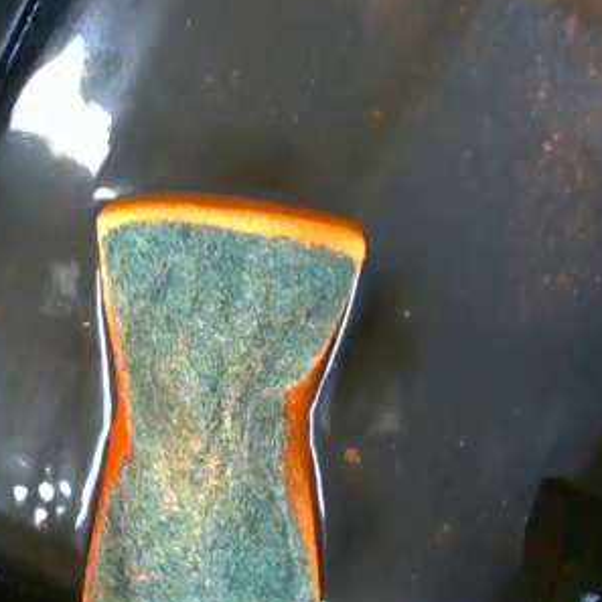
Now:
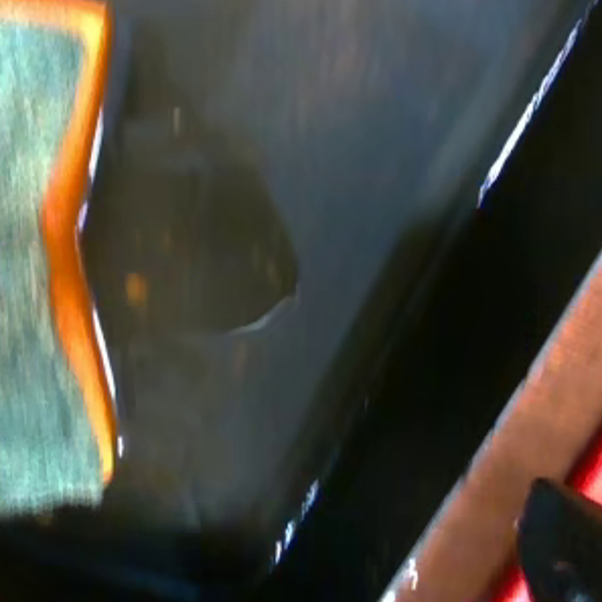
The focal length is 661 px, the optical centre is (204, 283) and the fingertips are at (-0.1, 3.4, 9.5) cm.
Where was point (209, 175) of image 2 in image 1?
[431, 368]
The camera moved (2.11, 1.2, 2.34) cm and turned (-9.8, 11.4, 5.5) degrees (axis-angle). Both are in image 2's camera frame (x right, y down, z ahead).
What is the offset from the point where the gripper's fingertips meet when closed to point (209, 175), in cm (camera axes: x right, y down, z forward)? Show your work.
In image 1: (431, 368)
Lens distortion: small
Without the rotation = (431, 368) rotated by (9.8, -11.4, -5.5) degrees = (292, 238)
Shift in x = 292 - 209 = 83 px
Pixels from centre = 292 - 204 = 88 px
Depth = (focal length * move right - pixels from centre * move ahead) / shift = (661 * 2.11 - 88 * 2.34) / 83 = (1394.71 - 205.92) / 83 = 1188.79 / 83 = 14.3 cm
Right of the camera = (x - centre x) * depth / focal length = (209 - 204) * 14.3 / 661 = 0.1 cm
Down from the camera = (y - centre y) * depth / focal length = (175 - 283) * 14.3 / 661 = -2.3 cm
From the fingertips = (right, down, depth) - fingertips = (0.1, -2.3, 14.3) - (-0.1, 3.4, 9.5) = (0.2, -5.7, 4.8) cm
Between the fingers? no
